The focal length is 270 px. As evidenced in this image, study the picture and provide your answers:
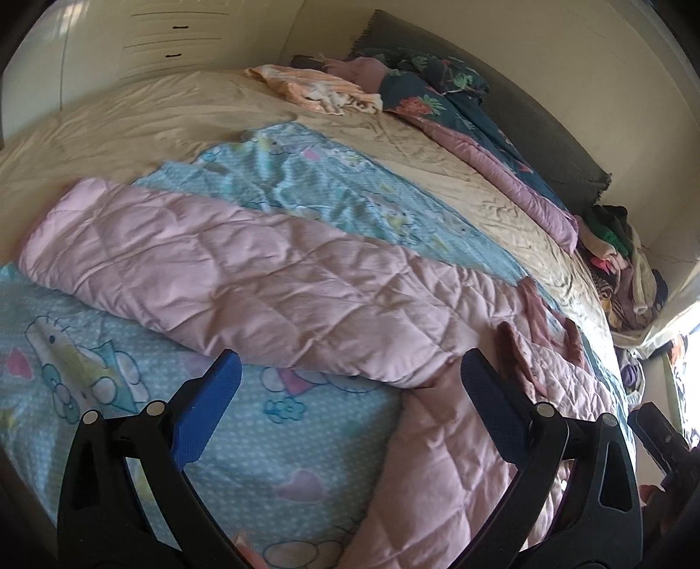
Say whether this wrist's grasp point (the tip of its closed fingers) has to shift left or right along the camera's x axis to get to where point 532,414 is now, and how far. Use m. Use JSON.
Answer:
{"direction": "right", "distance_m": 0.057}

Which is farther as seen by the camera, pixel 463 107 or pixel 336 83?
pixel 463 107

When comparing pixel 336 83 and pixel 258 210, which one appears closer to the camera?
pixel 258 210

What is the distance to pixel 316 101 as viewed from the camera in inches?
27.35

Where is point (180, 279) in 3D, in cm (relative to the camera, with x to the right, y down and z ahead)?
(-12.9, 0.1, 17.5)

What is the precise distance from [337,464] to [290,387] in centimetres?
6.8

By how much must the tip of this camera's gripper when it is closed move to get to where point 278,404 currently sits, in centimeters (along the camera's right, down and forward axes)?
(-5.1, 5.5, 4.3)

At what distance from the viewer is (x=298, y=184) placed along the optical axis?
371 mm

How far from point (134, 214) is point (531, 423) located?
30.6cm

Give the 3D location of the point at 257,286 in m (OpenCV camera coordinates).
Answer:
(-0.070, 0.006, 0.199)

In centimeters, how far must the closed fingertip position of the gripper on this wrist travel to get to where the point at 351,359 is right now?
5.3

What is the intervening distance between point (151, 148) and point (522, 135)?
2.019 meters

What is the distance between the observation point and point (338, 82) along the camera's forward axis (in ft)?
2.648

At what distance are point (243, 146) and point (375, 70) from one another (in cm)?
113.1

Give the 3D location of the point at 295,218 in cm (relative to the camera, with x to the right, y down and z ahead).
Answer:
(-5.9, -6.6, 28.9)

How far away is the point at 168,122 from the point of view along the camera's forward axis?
35.3 cm

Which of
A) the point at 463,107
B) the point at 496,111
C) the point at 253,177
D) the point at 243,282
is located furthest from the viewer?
the point at 496,111

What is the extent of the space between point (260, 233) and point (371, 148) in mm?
482

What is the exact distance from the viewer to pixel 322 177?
39.0 cm

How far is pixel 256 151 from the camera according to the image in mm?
356

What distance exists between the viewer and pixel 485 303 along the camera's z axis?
1.075 ft

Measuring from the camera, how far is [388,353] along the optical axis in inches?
7.53

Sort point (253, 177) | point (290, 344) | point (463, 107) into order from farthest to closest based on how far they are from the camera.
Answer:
point (463, 107), point (253, 177), point (290, 344)

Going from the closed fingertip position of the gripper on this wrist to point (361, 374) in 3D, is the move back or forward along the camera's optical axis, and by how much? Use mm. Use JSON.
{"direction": "forward", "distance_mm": 49}

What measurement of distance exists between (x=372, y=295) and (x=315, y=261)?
0.202 ft

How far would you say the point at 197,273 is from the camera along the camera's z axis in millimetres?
186

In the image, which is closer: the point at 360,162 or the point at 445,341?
the point at 445,341
